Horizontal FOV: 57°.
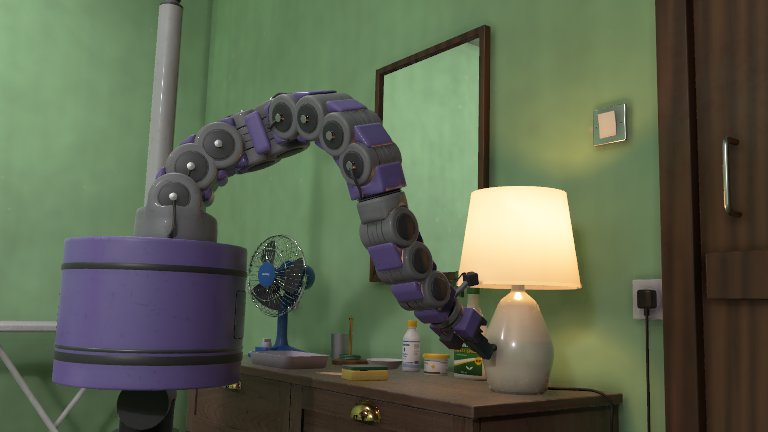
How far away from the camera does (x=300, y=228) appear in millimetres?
2655

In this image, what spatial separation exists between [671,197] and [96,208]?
8.337 feet

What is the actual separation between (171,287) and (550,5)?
1175 mm

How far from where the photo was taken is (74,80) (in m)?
3.135

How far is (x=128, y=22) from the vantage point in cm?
330.8

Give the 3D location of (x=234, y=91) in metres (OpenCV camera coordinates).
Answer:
(-0.692, -0.577, 3.257)

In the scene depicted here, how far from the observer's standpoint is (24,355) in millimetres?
2916

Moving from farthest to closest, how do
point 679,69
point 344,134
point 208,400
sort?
point 208,400 → point 679,69 → point 344,134

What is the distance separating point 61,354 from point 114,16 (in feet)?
8.048

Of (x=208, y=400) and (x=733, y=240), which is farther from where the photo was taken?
(x=208, y=400)

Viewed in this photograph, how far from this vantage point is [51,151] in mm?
3050

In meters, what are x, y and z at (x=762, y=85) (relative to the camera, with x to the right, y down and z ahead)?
(0.711, -0.245, 1.321)

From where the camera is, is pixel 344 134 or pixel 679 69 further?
pixel 679 69

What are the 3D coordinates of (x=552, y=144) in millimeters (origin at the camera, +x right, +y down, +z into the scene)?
(415, -176, 1734)

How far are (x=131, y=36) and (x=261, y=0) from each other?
2.225 ft

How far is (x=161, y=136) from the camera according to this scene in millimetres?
1517

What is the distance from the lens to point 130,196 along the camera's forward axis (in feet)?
10.634

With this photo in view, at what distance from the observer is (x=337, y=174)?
8.170 ft

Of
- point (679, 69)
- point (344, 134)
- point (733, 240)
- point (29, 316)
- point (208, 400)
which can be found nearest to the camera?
point (344, 134)

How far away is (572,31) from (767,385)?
35.95 inches

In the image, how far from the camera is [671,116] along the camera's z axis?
1437 millimetres

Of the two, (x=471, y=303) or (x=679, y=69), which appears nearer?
(x=679, y=69)

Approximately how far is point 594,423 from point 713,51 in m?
0.792
